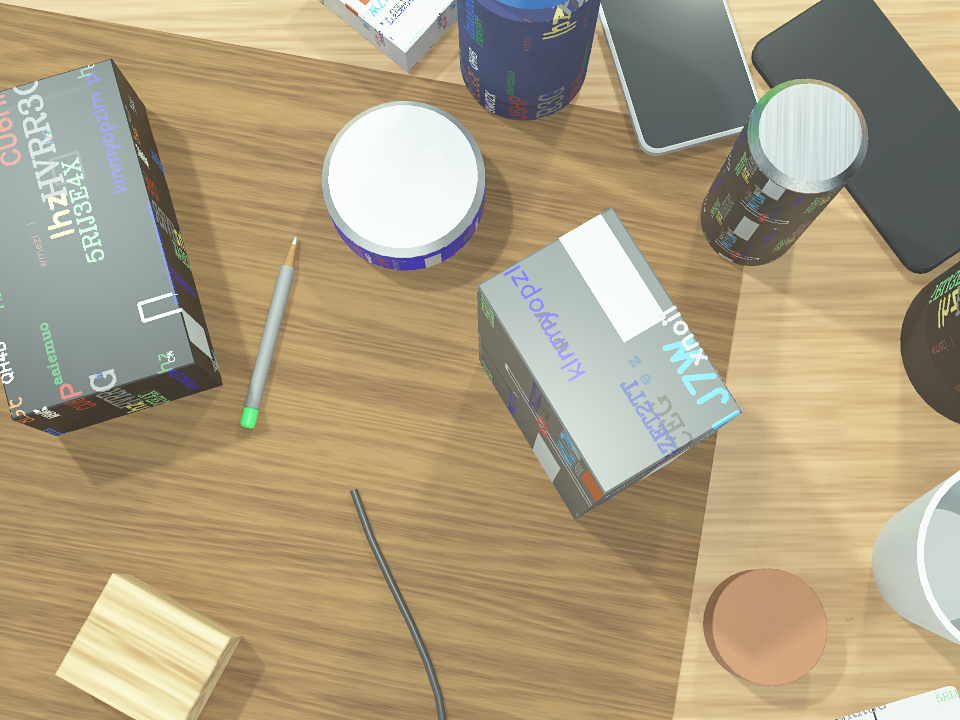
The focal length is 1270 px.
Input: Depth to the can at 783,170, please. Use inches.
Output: 22 inches
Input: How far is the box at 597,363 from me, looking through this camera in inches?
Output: 20 inches
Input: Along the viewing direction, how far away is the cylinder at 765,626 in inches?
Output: 25 inches
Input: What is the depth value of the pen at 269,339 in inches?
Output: 26 inches
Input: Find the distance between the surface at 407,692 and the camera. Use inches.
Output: 25 inches
